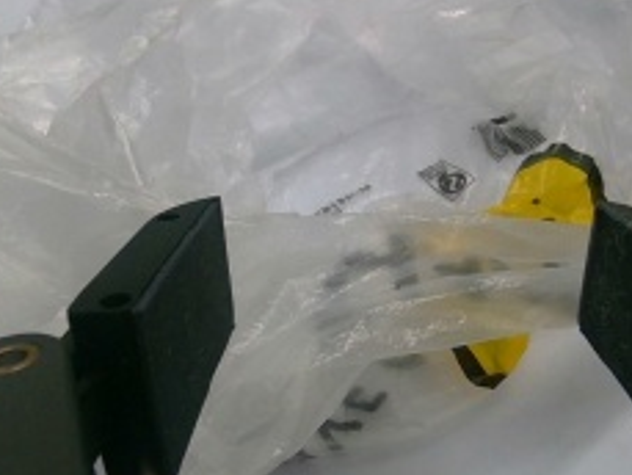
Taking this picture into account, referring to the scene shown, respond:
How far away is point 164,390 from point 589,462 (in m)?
0.152

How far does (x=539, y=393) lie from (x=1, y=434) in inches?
6.69

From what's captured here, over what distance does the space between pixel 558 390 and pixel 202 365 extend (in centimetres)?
14.5

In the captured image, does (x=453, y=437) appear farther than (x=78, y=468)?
Yes

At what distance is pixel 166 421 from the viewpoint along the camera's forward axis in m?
0.076

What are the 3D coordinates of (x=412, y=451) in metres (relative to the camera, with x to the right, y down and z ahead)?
(0.029, 0.064, 0.176)

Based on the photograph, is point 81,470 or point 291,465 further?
point 291,465

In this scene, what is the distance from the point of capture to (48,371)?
0.068m

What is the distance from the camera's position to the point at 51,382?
0.067 meters

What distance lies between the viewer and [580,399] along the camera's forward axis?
0.189m

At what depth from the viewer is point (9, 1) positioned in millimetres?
319

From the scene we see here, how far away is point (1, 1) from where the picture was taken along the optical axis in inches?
12.56

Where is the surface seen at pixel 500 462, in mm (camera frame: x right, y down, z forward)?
(56, 68, 175)

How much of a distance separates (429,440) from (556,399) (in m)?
0.047

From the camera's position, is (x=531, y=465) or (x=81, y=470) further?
(x=531, y=465)

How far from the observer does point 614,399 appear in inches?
7.48

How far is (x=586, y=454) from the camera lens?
177mm
